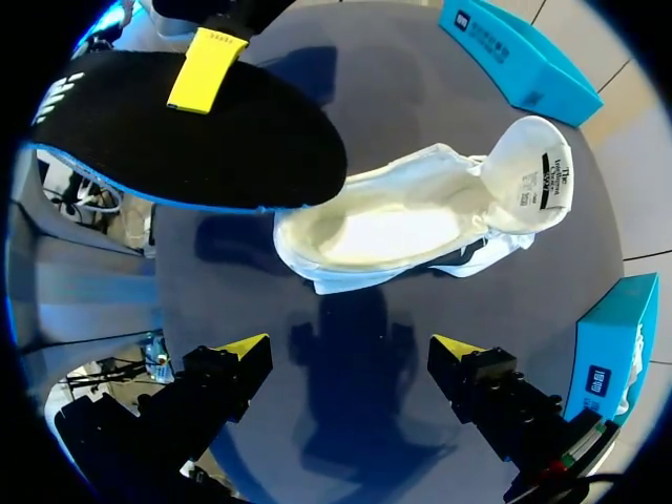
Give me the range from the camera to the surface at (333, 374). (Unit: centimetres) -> 21.8 cm or so.
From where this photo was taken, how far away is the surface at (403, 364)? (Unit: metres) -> I'd estimate 0.217 m.
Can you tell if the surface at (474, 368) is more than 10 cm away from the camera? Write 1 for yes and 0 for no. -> 0
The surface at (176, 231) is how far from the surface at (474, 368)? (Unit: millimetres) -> 349 mm or so.
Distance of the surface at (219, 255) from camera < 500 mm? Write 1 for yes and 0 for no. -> 1
